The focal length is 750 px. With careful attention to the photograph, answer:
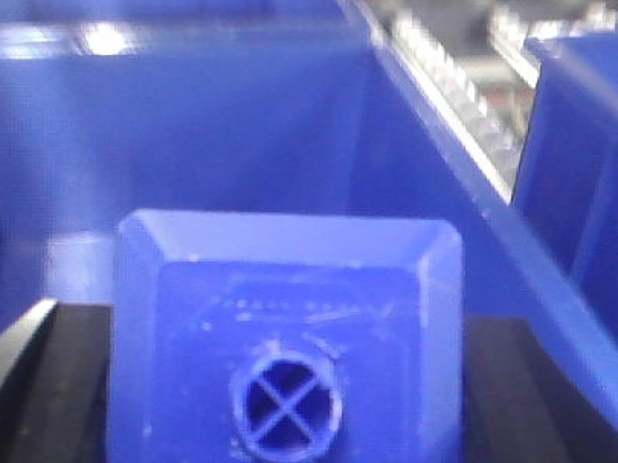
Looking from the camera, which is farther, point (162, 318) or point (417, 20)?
point (417, 20)

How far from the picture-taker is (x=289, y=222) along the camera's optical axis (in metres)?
0.101

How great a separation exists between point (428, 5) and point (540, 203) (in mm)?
652

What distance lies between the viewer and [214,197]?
0.627m

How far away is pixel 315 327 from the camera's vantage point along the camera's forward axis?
0.091 m

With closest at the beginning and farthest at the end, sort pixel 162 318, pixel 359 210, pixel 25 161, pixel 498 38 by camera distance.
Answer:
pixel 162 318 → pixel 25 161 → pixel 359 210 → pixel 498 38

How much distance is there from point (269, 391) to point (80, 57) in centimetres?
49.7

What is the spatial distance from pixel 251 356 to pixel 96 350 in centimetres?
2.6

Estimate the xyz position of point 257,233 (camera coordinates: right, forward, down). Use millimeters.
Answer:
(-7, 98, 0)

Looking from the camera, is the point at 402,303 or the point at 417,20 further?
the point at 417,20

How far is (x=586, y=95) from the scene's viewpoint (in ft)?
1.747

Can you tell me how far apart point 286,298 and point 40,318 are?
3.8 cm

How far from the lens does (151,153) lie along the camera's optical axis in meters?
0.591

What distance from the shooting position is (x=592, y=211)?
545 millimetres

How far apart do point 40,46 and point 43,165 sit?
0.095 m

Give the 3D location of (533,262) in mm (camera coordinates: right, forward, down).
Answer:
(107, 370, 14)

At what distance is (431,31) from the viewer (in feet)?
3.808

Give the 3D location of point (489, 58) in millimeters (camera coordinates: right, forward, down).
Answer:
(259, 1099, -250)

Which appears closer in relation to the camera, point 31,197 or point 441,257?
point 441,257

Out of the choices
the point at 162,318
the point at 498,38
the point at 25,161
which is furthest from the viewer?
the point at 498,38

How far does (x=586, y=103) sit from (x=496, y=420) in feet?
1.596

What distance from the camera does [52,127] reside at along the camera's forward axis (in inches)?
22.07

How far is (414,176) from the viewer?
19.58 inches
